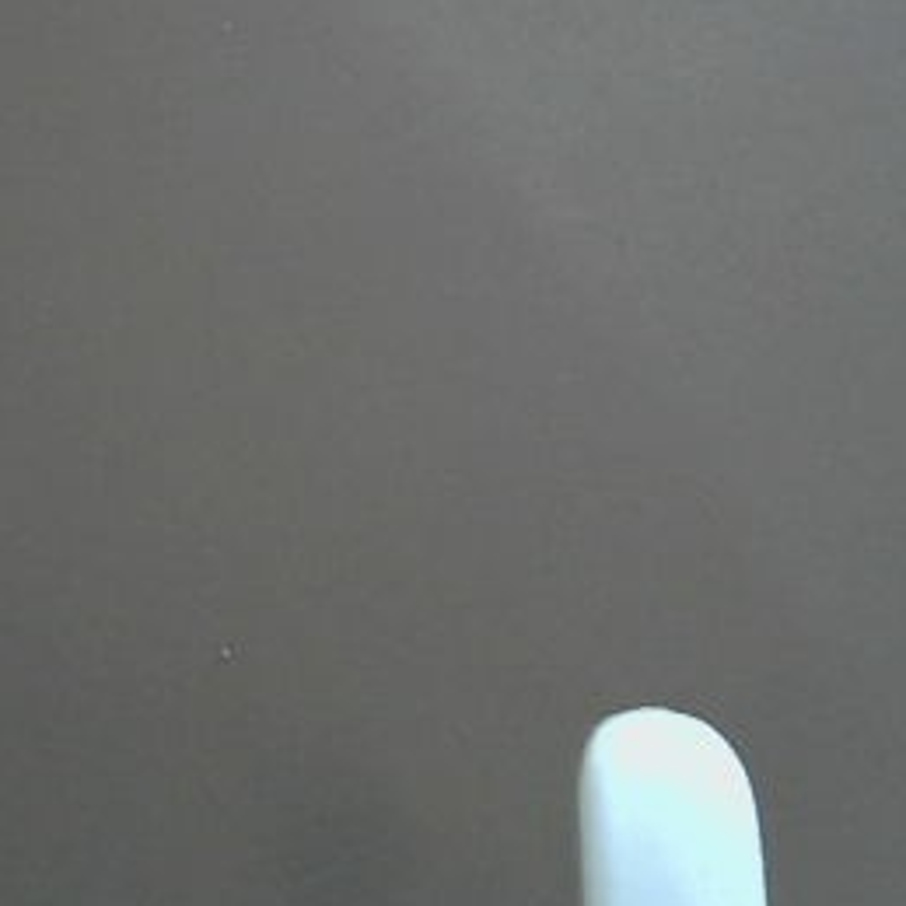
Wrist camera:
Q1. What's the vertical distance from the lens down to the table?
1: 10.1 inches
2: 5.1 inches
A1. 1: 10.1 inches

